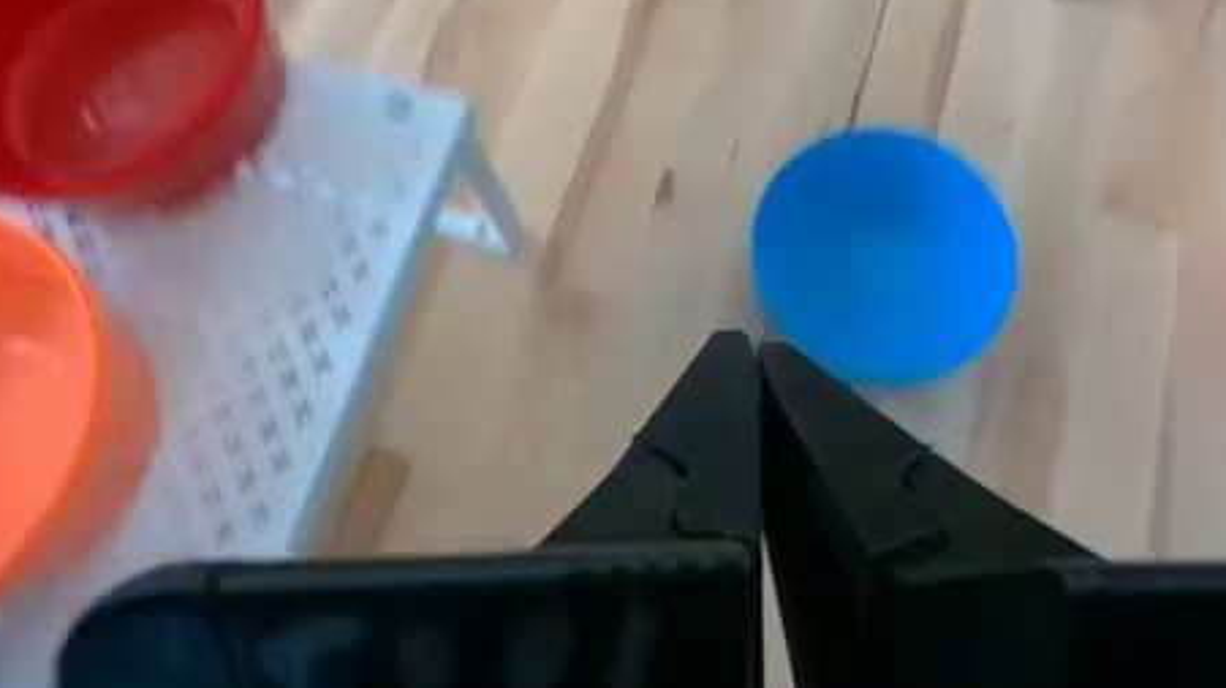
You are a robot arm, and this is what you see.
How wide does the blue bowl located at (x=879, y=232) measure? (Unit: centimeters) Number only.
11.9
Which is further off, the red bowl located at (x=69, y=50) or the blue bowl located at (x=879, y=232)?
blue bowl
